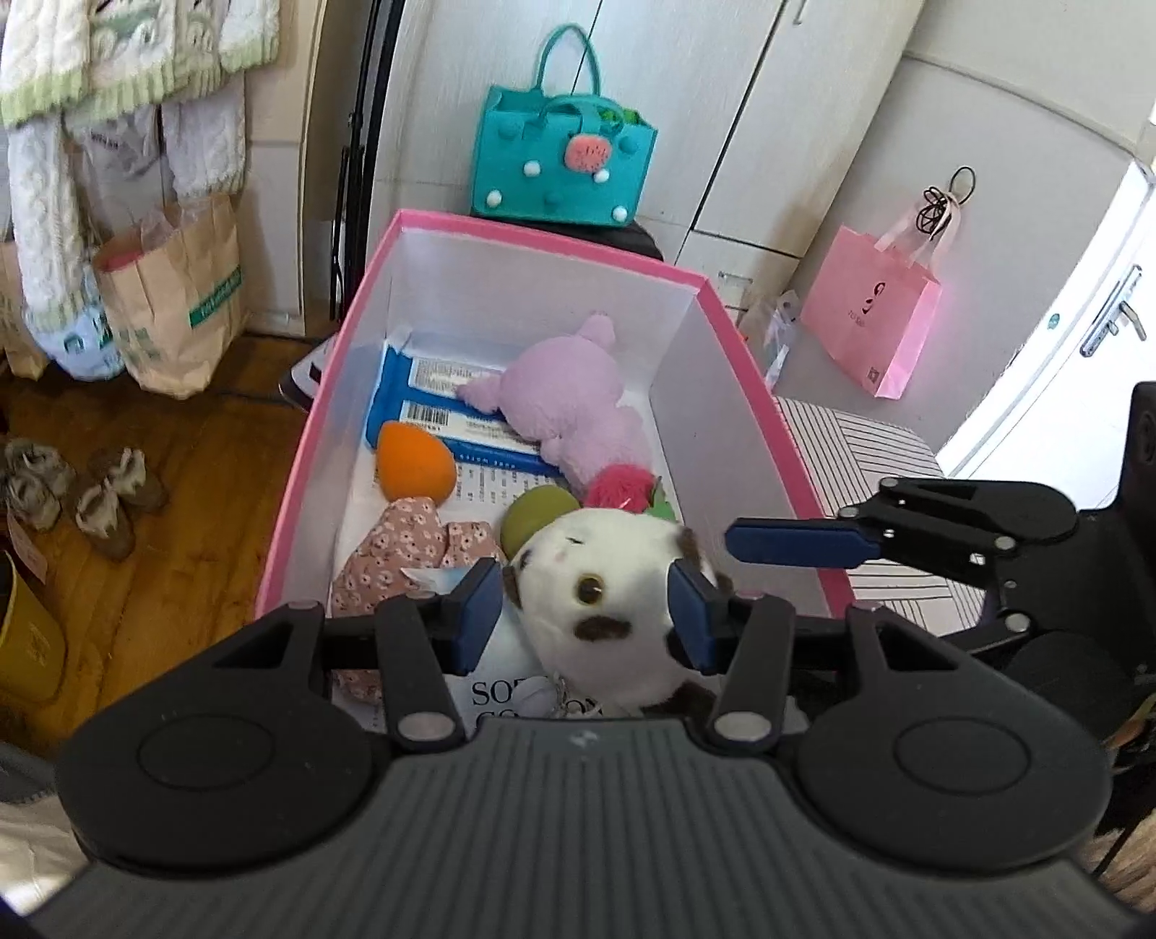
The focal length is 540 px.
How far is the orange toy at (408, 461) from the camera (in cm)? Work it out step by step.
Actual span ≈ 4.0 cm
Endpoints: (376, 460), (455, 464)
Span in the image = √((455 - 376)² + (464 - 460)²) = 79 px
Distance from the camera = focal length · actual span / span in the image = 540 · 4.0 / 79 = 27.3 cm
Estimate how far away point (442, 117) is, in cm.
81.2
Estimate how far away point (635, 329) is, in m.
0.35
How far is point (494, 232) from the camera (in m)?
0.29
